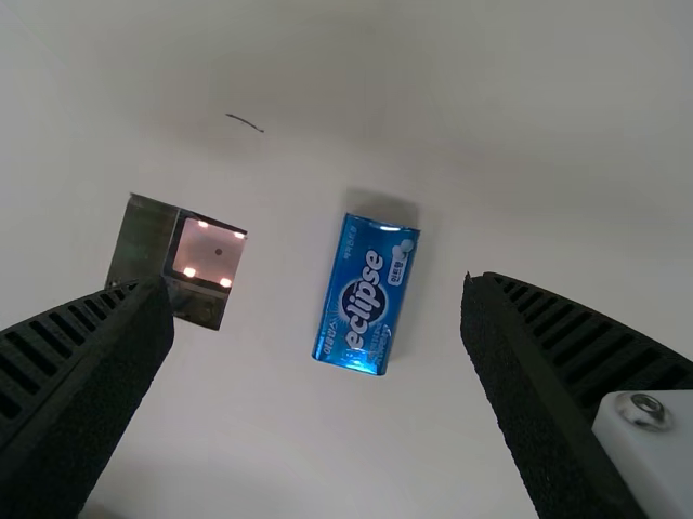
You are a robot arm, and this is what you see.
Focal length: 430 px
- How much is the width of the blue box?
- 3.6 cm
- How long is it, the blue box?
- 7.4 cm
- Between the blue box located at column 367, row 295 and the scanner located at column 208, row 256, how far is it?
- 9.2 cm
